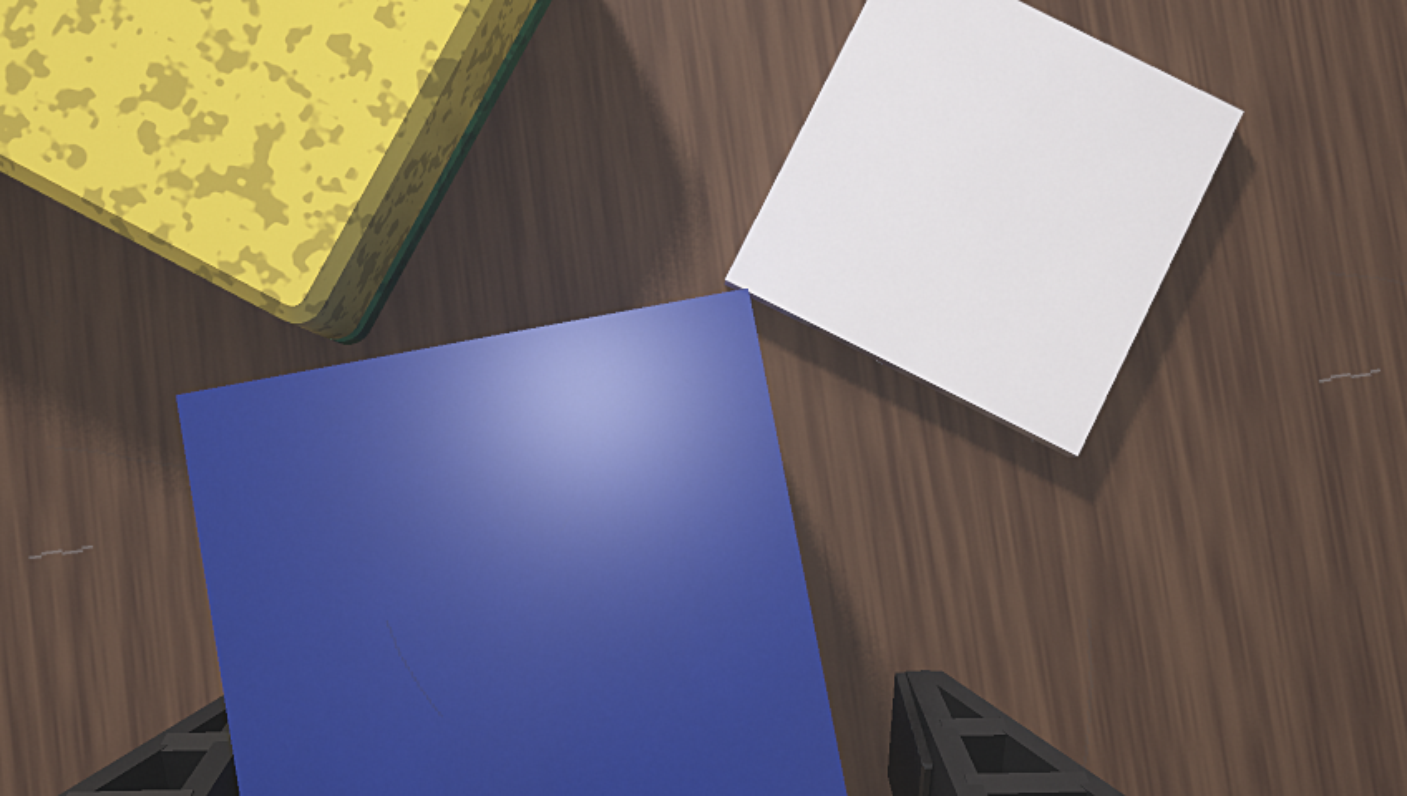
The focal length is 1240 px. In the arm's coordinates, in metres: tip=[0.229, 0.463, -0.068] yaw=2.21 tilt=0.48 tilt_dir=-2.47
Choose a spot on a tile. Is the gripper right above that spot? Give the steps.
Tile: pixel (986, 206)
Spot straight below the gripper: (606, 706)
Error right in the image: about 0.058 m
Error up in the image: about 0.074 m
Image right, in the arm's axes = (cos(yaw), sin(yaw)) = (cos(2.21), sin(2.21)) = (-0.597, 0.803)
Image up, in the arm's axes = (-sin(yaw), cos(yaw)) = (-0.803, -0.597)
Move = error right * image right + error up * image up = 0.058 * (-0.597, 0.803) + 0.074 * (-0.803, -0.597) = (-0.094, 0.002) m
New position = tip + move = (0.229, 0.463) + (-0.094, 0.002) = (0.135, 0.465) m
Distance to move = sqrt((-0.094)^2 + 0.002^2) = 0.094 m
Lined up (within 0.02 m)? 0.094 >= 0.02, so no
